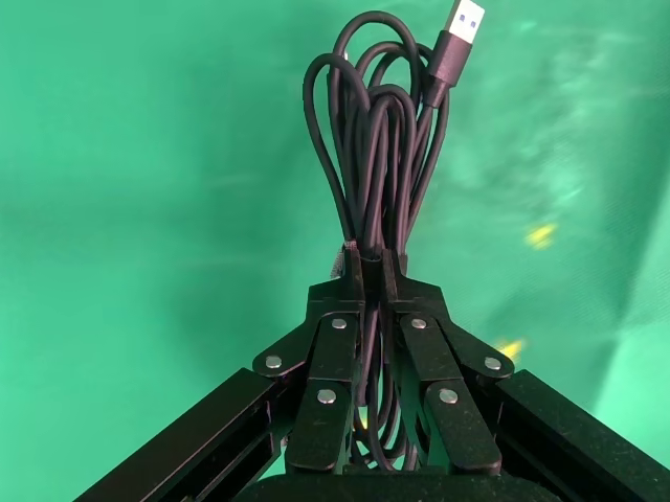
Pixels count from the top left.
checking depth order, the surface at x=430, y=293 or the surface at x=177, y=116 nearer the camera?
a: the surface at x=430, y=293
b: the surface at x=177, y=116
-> a
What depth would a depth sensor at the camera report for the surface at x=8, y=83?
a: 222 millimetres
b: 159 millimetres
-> a
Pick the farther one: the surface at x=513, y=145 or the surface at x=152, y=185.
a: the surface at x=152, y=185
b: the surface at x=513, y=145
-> a
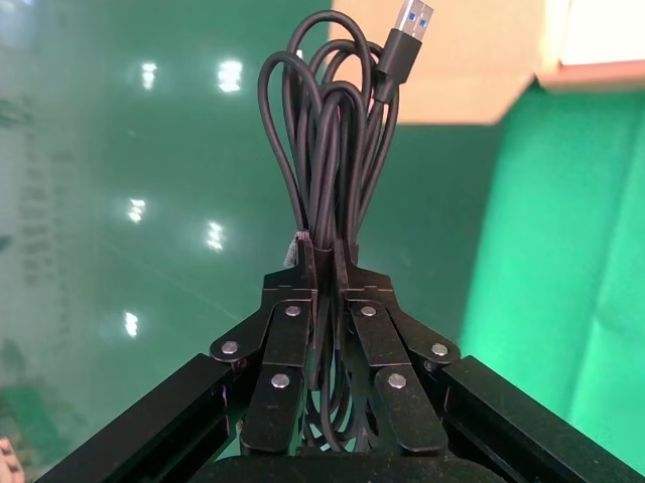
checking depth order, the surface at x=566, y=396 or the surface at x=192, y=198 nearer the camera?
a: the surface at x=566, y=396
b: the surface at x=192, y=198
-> a
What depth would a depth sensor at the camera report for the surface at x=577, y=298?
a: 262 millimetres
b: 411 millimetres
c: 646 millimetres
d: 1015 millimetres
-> b
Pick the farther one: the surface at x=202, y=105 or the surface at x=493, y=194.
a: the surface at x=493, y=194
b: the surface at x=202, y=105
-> b
